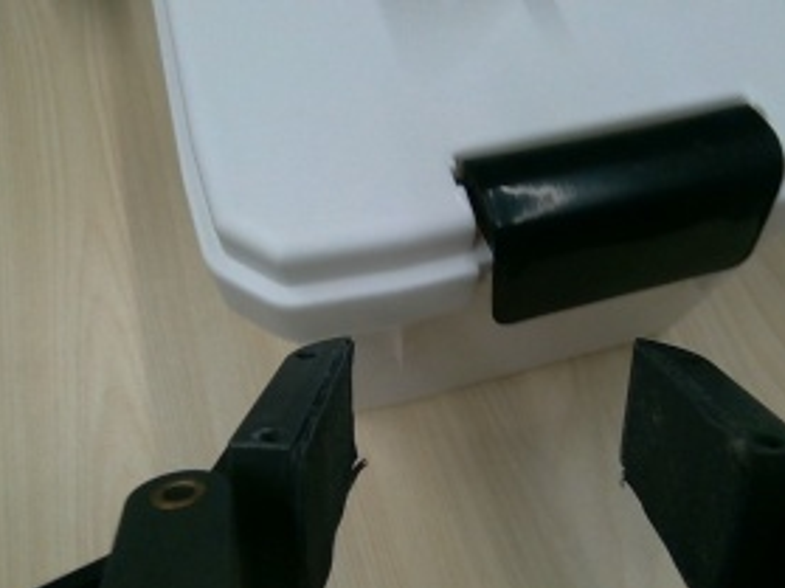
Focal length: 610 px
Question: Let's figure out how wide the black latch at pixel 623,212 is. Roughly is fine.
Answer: 4 cm

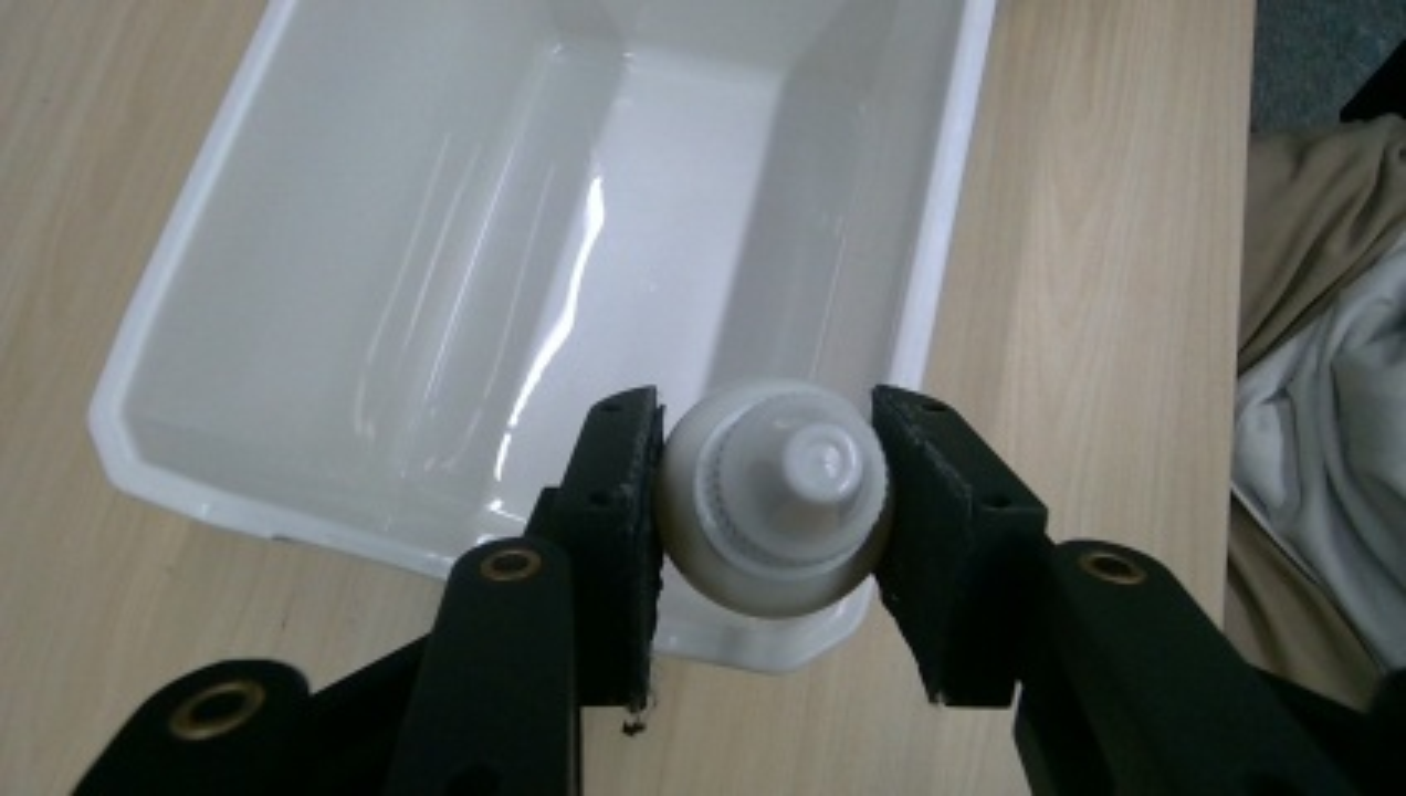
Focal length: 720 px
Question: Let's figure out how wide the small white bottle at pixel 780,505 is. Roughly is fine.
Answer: 3 cm

